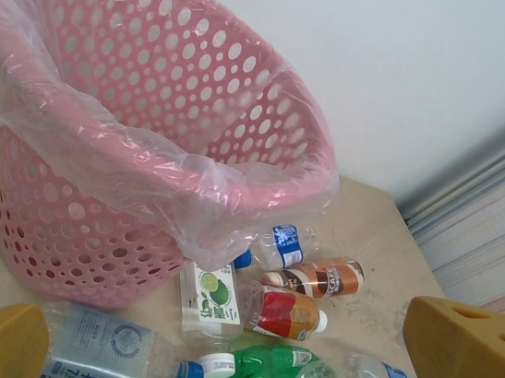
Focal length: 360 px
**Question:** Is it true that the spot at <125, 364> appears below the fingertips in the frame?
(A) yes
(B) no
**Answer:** (A)

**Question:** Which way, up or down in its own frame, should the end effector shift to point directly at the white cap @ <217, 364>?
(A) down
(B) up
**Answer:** (A)

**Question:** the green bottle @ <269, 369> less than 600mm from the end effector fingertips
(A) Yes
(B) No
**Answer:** (A)

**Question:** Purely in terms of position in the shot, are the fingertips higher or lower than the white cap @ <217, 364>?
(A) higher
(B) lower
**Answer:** (A)

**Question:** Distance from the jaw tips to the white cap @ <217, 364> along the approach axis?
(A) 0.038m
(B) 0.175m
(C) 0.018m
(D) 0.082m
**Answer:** (B)

